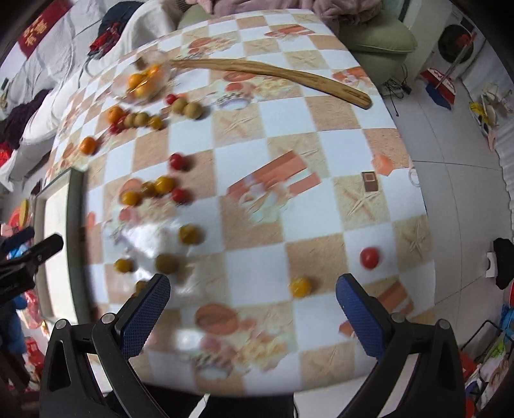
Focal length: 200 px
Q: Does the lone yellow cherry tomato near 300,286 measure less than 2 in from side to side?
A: yes
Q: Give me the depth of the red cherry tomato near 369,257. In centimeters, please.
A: about 17.5 cm
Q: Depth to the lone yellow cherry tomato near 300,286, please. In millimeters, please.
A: about 182 mm
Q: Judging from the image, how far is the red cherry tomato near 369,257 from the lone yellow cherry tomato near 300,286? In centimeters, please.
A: about 7.8 cm
